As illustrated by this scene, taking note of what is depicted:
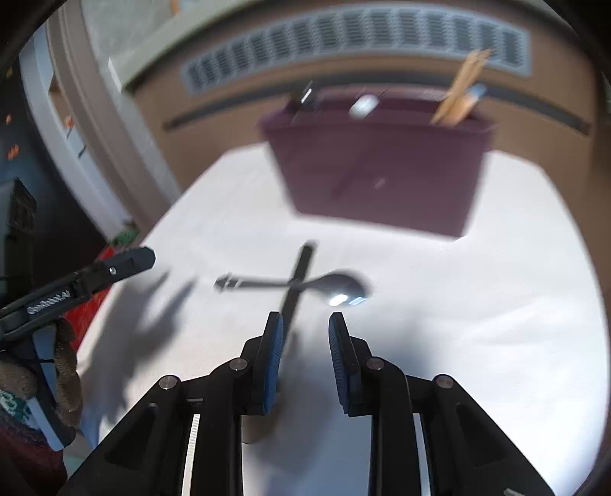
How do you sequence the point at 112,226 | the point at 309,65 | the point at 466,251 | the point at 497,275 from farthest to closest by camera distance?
the point at 112,226
the point at 309,65
the point at 466,251
the point at 497,275

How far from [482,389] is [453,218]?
5.17 inches

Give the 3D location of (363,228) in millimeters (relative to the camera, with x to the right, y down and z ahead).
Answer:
(55, -28, 211)

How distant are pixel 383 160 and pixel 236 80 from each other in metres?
0.337

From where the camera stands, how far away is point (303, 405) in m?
0.126

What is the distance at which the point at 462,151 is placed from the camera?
0.116 meters

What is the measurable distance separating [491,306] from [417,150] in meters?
0.125

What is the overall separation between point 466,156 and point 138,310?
335mm

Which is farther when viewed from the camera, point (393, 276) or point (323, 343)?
point (393, 276)

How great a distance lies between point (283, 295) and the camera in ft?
0.608

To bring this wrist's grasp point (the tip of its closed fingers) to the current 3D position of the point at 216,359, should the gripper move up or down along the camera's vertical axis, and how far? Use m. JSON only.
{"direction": "down", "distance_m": 0.041}

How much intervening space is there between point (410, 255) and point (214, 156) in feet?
1.537

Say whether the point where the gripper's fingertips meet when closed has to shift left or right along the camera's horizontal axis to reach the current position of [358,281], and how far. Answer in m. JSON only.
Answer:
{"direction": "right", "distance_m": 0.040}

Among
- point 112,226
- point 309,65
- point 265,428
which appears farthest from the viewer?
point 112,226

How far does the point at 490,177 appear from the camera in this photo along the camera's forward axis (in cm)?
21.6

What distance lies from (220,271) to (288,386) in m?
0.132

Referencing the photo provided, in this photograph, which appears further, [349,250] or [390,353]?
[349,250]

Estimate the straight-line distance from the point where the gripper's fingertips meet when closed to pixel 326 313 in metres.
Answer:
0.040

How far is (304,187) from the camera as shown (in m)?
0.206

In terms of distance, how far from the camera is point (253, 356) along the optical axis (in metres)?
0.083

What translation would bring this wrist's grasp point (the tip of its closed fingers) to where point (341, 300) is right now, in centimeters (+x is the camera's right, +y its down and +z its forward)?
(2.6, -0.6, 4.1)

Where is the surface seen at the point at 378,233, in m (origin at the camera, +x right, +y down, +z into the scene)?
(0.066, -0.023, 0.203)

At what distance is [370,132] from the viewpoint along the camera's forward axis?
0.449 feet

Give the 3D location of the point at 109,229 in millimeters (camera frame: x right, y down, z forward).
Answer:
(-1408, -216, 1251)

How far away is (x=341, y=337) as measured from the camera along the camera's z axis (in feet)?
0.308

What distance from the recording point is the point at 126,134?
38.9cm

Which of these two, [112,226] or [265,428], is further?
[112,226]
